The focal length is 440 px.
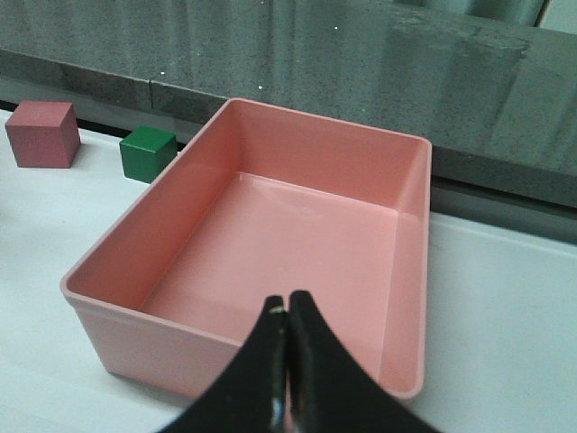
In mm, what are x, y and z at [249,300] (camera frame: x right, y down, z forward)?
(-34, 90, 421)

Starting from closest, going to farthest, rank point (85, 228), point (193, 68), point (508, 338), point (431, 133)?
point (508, 338) < point (85, 228) < point (431, 133) < point (193, 68)

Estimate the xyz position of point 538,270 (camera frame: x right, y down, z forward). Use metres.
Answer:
(0.285, 0.072, 0.505)

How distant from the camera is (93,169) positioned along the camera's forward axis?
22.10 inches

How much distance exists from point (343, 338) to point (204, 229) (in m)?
0.192

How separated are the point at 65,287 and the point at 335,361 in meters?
0.262

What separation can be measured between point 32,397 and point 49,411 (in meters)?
0.019

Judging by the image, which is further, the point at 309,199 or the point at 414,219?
the point at 309,199

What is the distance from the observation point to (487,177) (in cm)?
51.9

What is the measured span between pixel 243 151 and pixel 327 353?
492 mm

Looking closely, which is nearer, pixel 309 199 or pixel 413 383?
pixel 413 383

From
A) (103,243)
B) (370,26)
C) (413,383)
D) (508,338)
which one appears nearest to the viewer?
(413,383)

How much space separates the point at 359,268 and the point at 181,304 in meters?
0.185

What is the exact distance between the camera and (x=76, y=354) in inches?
14.43

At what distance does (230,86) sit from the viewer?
57.4 centimetres

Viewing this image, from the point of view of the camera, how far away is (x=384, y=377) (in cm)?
35.3

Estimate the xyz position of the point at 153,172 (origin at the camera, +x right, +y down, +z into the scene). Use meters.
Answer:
(-0.159, -0.040, 0.538)

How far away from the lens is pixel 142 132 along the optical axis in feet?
1.805

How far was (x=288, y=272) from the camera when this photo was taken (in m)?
0.454

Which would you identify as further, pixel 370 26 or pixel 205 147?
pixel 370 26

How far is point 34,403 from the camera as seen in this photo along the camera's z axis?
33.2cm

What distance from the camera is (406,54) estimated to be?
75.3cm

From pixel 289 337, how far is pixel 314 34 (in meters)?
0.759
